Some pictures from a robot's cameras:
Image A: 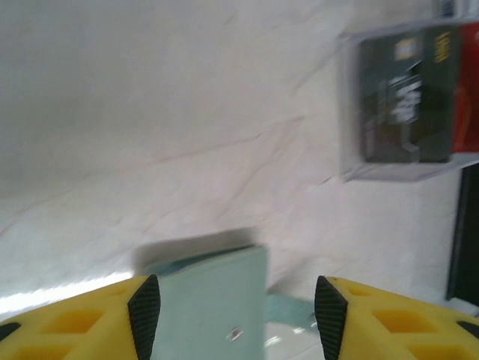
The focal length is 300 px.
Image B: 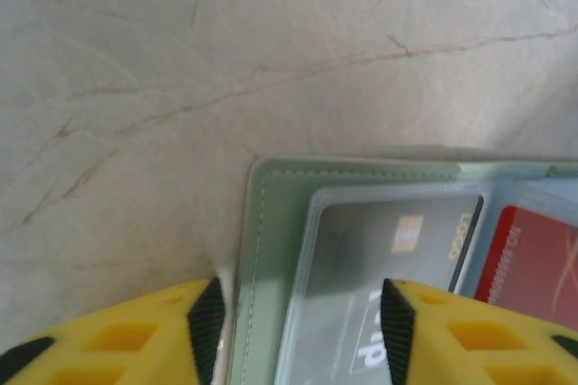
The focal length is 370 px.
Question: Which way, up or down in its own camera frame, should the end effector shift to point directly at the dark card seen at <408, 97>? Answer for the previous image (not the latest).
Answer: Up.

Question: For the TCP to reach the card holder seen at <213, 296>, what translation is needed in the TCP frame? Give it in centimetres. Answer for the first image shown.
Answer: 1.3 centimetres to the left, 6.0 centimetres down, 5.3 centimetres forward.

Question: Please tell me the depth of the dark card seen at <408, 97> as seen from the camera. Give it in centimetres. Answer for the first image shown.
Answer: 19.9 centimetres.

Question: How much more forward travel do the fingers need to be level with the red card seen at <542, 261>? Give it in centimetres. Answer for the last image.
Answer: 1.1 centimetres.

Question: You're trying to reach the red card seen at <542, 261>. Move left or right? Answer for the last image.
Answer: Right.

